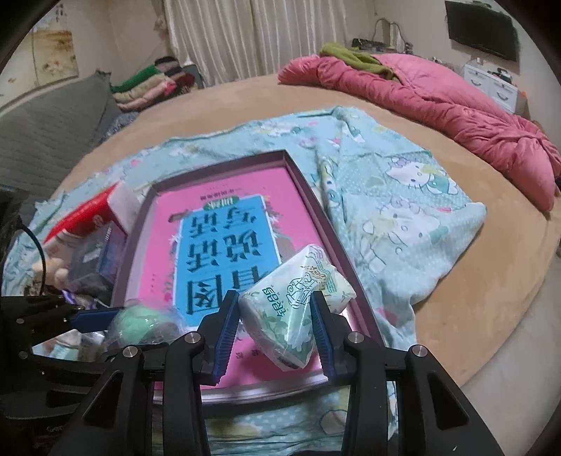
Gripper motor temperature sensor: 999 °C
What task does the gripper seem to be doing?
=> Moving a patterned item into or out of a box
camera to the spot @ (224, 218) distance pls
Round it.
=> 26 cm
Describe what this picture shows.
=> A black gripper holds a crinkled, patterned item over a pink-lined, dark-rimmed box on a bed, with a blue cartoon-print cloth under the box and a pink blanket further back.
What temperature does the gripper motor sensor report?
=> 999 °C
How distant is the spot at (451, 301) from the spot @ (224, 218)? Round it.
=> 27 cm
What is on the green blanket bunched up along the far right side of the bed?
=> That long blanket is pink, with a green cloth on it.
